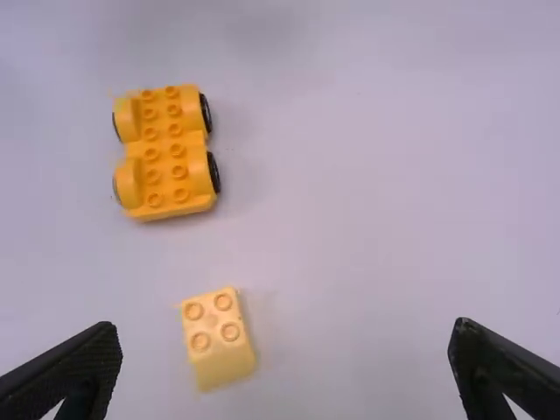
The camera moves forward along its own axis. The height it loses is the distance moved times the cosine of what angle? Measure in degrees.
roughly 23°
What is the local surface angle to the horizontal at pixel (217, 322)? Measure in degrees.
roughly 9°
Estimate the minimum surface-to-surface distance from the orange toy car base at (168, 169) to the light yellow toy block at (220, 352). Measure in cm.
roughly 5 centimetres
